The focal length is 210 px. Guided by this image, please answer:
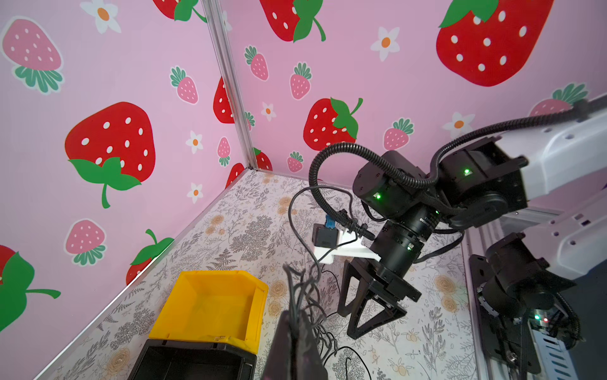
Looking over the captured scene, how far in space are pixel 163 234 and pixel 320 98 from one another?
590mm

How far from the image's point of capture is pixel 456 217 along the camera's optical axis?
0.24 metres

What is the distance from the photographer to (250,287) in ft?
1.48

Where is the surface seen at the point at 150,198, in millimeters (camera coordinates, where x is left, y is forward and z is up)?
(384, 564, 2)

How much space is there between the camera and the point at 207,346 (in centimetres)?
34.0

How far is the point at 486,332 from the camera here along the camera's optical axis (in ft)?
1.22

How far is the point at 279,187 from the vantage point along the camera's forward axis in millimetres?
751

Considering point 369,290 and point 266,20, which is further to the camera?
point 266,20

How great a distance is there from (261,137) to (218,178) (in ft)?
0.72

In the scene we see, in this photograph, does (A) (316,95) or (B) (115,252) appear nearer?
(B) (115,252)

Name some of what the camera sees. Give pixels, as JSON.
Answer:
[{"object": "black cable", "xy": [296, 286]}]

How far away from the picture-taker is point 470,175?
238 mm

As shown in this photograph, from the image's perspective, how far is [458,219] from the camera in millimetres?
245

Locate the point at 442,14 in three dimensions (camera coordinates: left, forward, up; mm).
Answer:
(-294, 423, 345)

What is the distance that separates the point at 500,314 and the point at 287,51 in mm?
729

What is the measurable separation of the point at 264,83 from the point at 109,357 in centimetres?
73.9

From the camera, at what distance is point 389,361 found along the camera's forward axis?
36.5 cm

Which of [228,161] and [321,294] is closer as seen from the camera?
[321,294]
